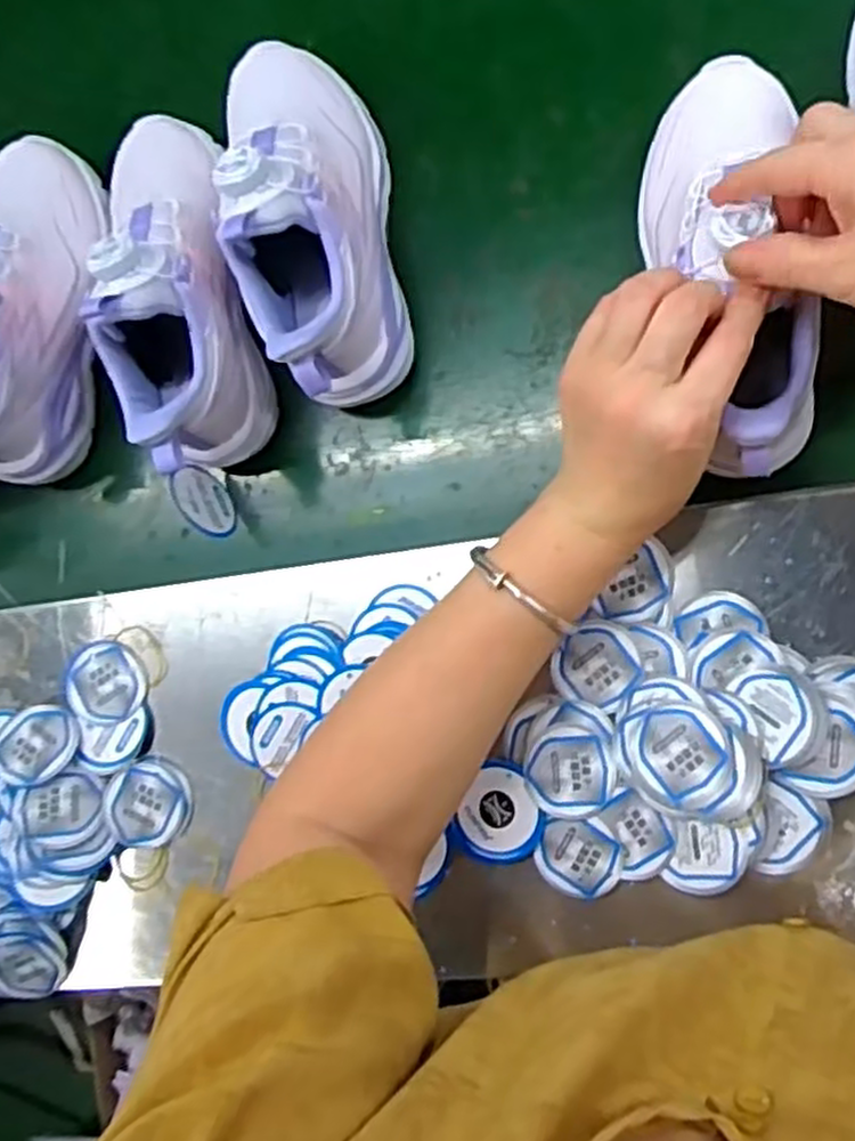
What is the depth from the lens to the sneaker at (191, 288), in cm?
49.6
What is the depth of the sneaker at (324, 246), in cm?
47.3
